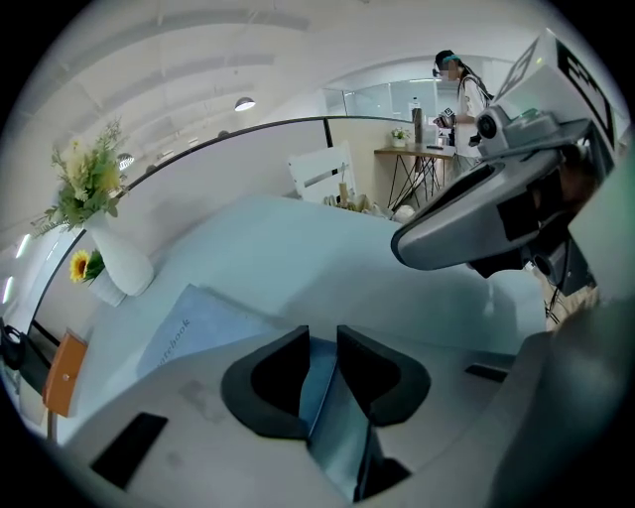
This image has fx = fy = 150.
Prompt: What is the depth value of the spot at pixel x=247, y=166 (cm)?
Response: 52.3 cm.

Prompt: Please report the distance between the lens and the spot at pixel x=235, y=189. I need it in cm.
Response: 52.7 cm.

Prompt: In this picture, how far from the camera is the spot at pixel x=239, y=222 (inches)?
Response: 13.4 in.

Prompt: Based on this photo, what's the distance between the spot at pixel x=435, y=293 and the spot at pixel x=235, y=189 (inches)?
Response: 26.5 in.

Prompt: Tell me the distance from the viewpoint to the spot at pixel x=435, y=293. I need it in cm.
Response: 11.7 cm.

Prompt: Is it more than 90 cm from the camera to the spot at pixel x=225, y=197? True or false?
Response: False.

